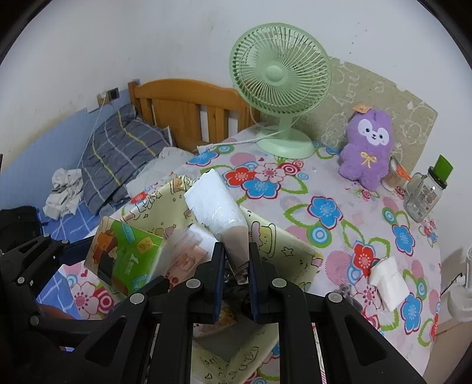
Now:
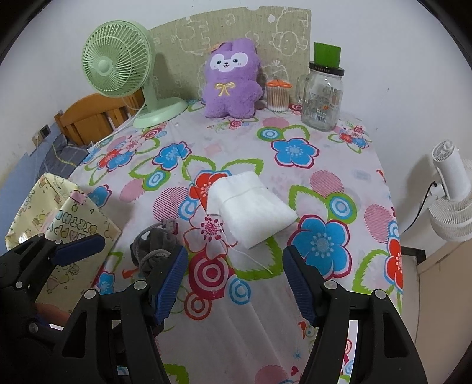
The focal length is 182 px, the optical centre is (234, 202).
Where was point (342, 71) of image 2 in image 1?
[445, 186]
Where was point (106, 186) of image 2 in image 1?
hidden
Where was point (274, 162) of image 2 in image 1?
[395, 246]
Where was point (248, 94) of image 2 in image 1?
[382, 173]
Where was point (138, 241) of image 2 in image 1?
hidden
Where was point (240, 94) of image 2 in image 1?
[377, 170]
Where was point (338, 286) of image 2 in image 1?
on the gripper
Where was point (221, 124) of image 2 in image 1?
[355, 190]
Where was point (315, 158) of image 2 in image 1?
[413, 248]
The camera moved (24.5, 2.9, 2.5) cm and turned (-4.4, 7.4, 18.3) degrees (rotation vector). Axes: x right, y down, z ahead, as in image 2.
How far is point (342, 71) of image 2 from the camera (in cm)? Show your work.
In image 1: (445, 186)
Lens distortion: too large to triangulate
Depth by eye ≈ 22.6 cm
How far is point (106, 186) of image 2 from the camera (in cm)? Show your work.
In image 1: hidden, so can't triangulate
Depth by eye ≈ 28.5 cm
